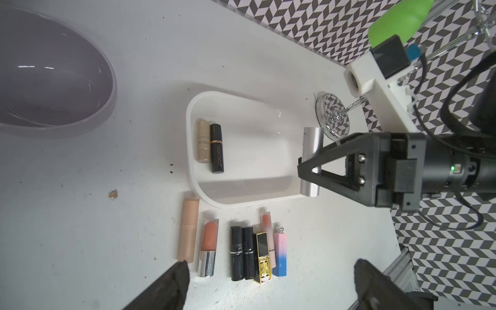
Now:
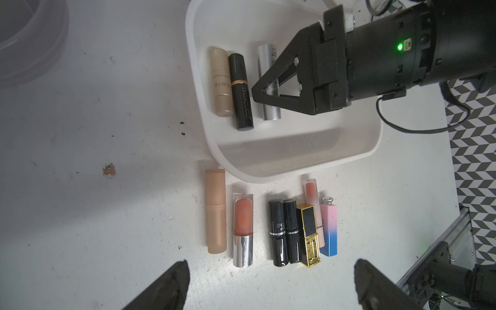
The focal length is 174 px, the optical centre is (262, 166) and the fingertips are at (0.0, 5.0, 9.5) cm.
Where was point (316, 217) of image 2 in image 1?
[269, 242]
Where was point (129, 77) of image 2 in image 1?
[140, 133]
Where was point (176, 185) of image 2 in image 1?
[160, 208]
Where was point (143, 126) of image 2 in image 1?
[143, 165]
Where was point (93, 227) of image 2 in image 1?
[92, 236]
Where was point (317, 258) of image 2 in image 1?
[269, 277]
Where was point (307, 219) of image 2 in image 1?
[261, 242]
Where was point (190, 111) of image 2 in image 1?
[179, 157]
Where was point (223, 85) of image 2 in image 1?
[204, 142]
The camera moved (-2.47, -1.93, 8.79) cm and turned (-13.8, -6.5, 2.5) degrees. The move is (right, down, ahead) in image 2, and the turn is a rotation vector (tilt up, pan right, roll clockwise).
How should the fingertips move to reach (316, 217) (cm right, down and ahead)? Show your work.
In image 1: (269, 242)
Lens distortion: small
Without the rotation = (269, 242) rotated by (13.8, 6.5, -2.5) degrees = (290, 196)
Disparity in x = 290 − 316 = -26 px
Pixels from centre = 290 − 262 = 28 px
Depth = (focal length × move right − pixels from centre × move ahead) / disparity = (174 × (-2.47) − 28 × 8.79) / (-26) = (-429.78 − 246.12) / (-26) = -675.9 / (-26) = 26.0 cm
Right of the camera ≈ 8.0 cm
Down from the camera ≈ 7.1 cm
Offset = (right, down, depth) − fingertips = (8.0, 7.1, 26.0) − (0.0, 5.0, 9.5) = (8.0, 2.1, 16.5) cm
Would the fingertips close on that exact spot? no
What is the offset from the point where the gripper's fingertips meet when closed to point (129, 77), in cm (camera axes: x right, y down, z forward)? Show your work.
In image 1: (140, 133)
Lens distortion: small
Without the rotation = (140, 133) rotated by (13.8, 6.5, -2.5) degrees = (158, 96)
Disparity in x = 158 − 129 = 29 px
Pixels from centre = 158 − 262 = -104 px
Depth = (focal length × move right − pixels from centre × move ahead) / disparity = (174 × (-2.47) − (-104) × 8.79) / 29 = (-429.78 − (-914.16)) / 29 = 484.38 / 29 = 16.7 cm
Right of the camera ≈ -12.9 cm
Down from the camera ≈ -8.0 cm
Offset = (right, down, depth) − fingertips = (-12.9, -8.0, 16.7) − (0.0, 5.0, 9.5) = (-12.9, -13.0, 7.2) cm
Would the fingertips close on that exact spot? no
